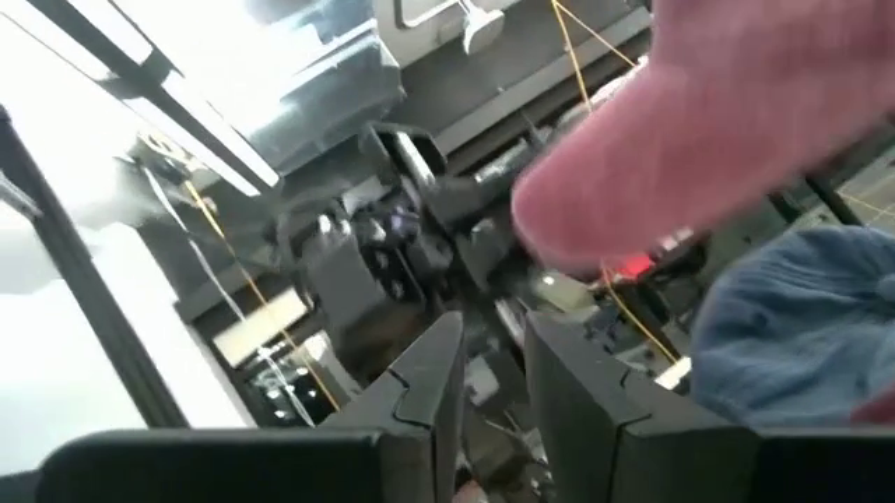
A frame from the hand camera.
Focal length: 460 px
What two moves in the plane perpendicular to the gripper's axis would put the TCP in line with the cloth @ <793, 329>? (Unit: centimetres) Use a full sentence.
To center the cloth @ <793, 329> on the tool axis, the gripper moves 18.5cm to the right and 7.8cm down.
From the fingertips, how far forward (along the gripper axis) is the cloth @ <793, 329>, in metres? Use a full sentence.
The approach-axis offset between the TCP and the cloth @ <793, 329> is 0.133m.
